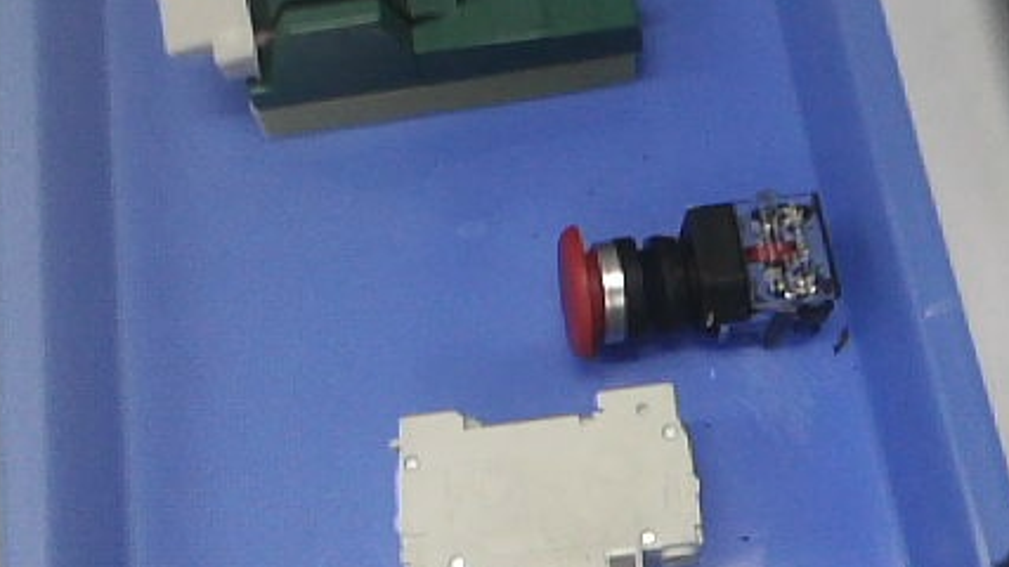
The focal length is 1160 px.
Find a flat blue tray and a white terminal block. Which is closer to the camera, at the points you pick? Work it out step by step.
Flat blue tray: pixel (112, 376), depth ~ 33.9 cm
White terminal block: pixel (547, 528), depth ~ 29.6 cm
Compare the depths: 29.6 < 33.9
Closer to the camera: white terminal block
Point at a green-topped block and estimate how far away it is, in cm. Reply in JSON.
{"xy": [443, 10], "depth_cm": 34.3}
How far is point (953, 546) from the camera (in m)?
0.306
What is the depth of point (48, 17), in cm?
35.8
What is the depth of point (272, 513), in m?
0.332
